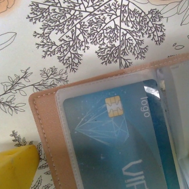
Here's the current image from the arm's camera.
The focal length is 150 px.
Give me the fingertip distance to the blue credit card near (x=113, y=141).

Around 1.1 centimetres, I'd say.

